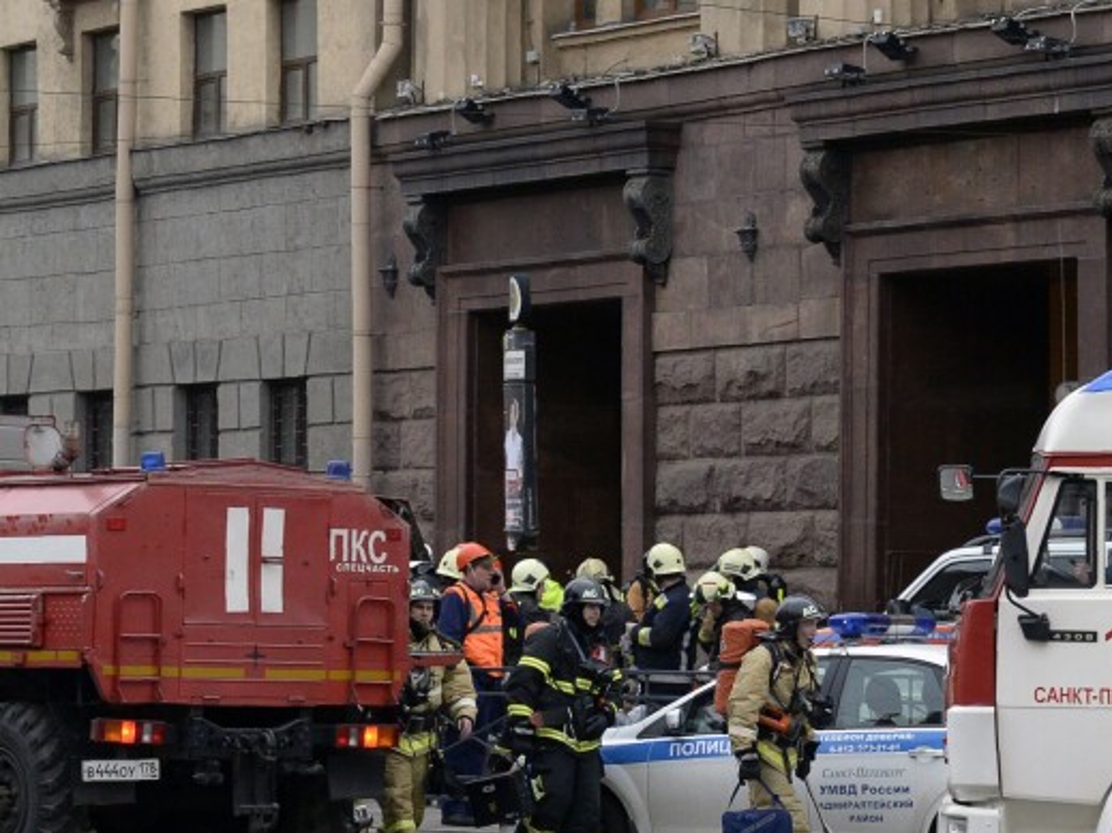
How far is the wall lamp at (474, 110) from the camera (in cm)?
3328.1
